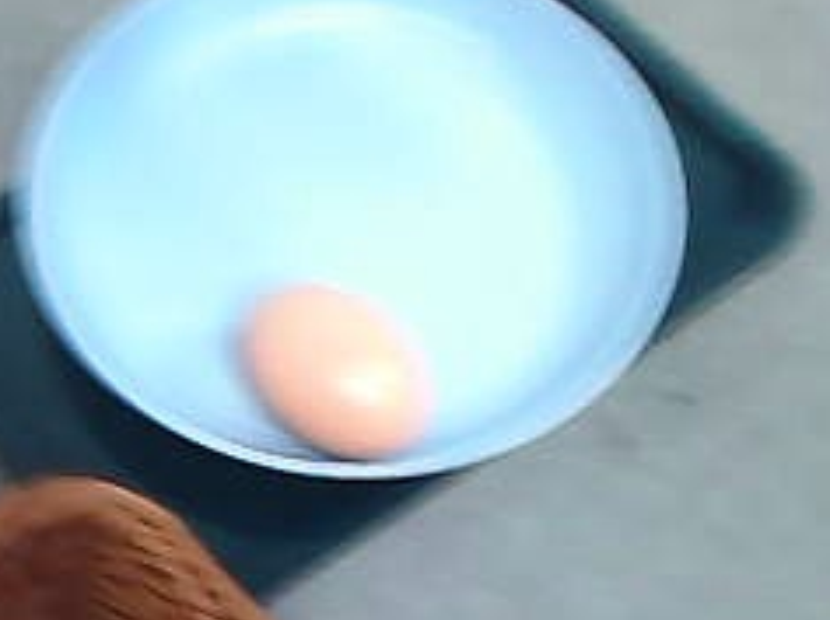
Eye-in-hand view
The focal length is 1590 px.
- Which would less easily pass through a narrow gap, the blue plate at pixel 376,120 or the egg at pixel 334,369?
= the blue plate
- If the camera can't move and both are equally far away, which of the blue plate at pixel 376,120 or the egg at pixel 334,369 would need a more telephoto setting to fill the picture?
= the egg
